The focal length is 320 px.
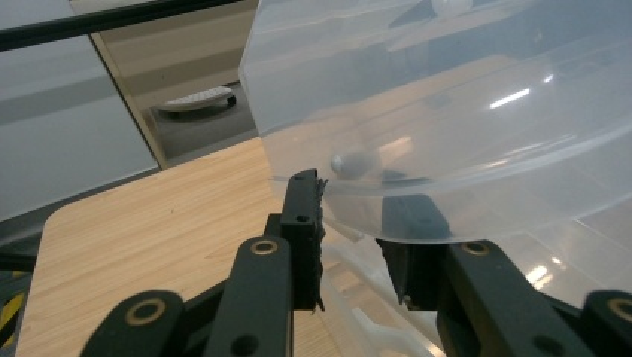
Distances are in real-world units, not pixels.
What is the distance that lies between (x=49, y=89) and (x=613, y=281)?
1448mm

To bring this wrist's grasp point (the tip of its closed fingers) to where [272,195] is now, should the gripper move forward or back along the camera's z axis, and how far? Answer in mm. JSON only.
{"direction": "forward", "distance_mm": 266}

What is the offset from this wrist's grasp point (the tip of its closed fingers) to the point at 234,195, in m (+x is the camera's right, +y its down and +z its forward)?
(-0.107, 0.014, 0.272)

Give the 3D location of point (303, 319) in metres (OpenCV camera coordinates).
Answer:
(-0.011, 0.114, 0.259)

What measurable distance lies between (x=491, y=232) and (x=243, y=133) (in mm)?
1651

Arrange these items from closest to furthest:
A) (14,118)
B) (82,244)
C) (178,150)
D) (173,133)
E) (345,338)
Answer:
(345,338)
(82,244)
(14,118)
(178,150)
(173,133)

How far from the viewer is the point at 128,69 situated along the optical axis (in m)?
1.180

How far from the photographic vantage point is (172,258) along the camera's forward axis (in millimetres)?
322

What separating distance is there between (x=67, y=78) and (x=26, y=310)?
3.551 ft

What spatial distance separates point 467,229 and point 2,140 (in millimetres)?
1505

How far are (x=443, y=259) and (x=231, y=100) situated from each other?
1.987 m

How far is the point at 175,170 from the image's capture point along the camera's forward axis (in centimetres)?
43.8

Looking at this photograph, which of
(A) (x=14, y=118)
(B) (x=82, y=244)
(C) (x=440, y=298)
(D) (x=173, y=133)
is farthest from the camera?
(D) (x=173, y=133)

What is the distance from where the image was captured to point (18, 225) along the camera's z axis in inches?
48.78

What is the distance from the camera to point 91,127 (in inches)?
46.97

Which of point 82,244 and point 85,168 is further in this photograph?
point 85,168

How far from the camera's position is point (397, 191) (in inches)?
3.21

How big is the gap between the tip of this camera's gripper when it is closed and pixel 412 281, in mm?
40

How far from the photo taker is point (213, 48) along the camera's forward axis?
4.180ft

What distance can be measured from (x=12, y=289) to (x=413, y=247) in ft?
4.696

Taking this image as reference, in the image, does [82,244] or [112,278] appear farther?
[82,244]

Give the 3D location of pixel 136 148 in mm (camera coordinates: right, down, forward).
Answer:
(-735, -121, 1312)

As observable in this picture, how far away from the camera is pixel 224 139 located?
163.1 centimetres

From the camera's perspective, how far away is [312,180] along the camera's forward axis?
0.108 meters

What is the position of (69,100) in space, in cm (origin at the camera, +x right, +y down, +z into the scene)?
(-86.3, -27.0, 111.9)

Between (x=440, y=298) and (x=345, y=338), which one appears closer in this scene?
(x=440, y=298)

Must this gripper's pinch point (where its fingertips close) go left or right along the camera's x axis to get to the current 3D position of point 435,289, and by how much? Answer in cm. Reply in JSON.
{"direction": "right", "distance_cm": 2.0}
